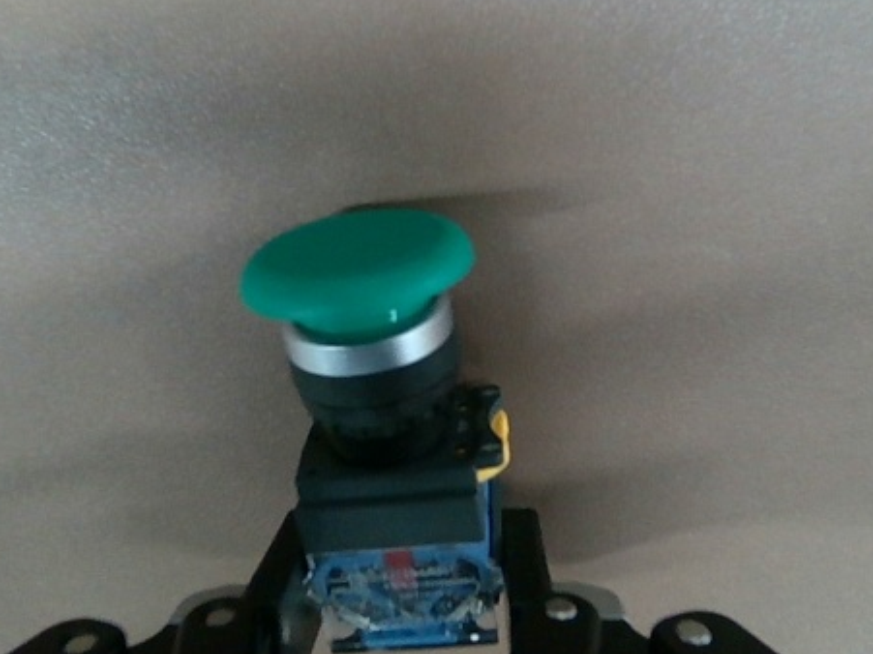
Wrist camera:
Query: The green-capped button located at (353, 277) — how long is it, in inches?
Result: 1.5 inches
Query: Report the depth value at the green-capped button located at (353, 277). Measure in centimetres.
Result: 11.7 centimetres
